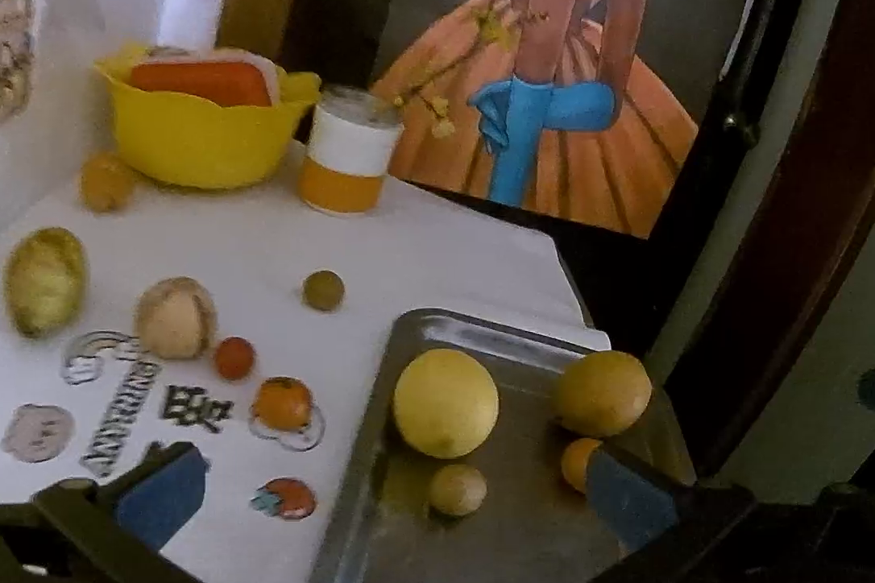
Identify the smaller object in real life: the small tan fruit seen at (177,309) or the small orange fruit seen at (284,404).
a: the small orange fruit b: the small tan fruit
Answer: a
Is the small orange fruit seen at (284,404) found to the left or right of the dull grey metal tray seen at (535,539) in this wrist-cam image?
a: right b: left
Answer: b
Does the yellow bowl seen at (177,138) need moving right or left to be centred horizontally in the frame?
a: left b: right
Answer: b
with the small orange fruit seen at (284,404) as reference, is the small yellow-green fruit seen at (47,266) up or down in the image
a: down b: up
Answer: b
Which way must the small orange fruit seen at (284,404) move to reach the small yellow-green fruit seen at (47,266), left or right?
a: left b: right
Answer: a
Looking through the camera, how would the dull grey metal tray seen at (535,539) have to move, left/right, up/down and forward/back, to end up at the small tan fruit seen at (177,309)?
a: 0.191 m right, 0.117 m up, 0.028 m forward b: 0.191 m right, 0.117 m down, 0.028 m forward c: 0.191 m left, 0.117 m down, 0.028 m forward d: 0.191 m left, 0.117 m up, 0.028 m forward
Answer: d
